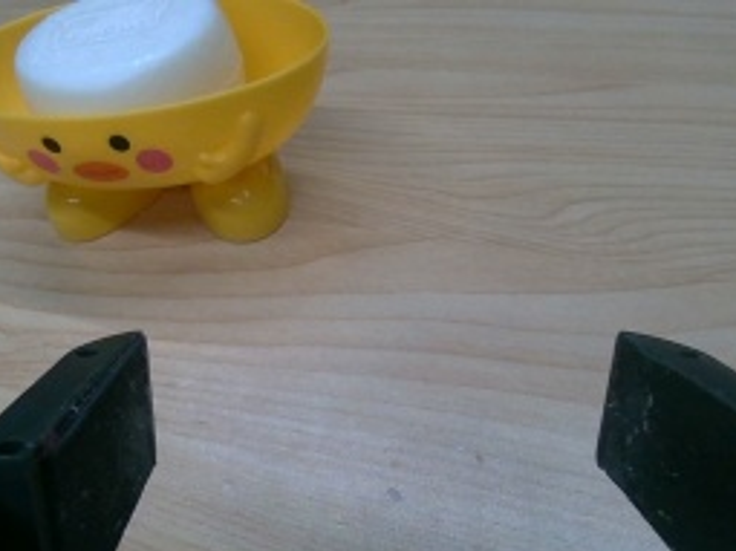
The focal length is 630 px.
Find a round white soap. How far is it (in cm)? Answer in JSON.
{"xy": [116, 56], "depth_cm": 17.2}
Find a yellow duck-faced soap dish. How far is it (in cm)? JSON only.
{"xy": [116, 137], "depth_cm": 16.8}
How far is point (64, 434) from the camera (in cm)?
7.1
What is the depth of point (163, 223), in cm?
22.3
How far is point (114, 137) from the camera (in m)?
0.168
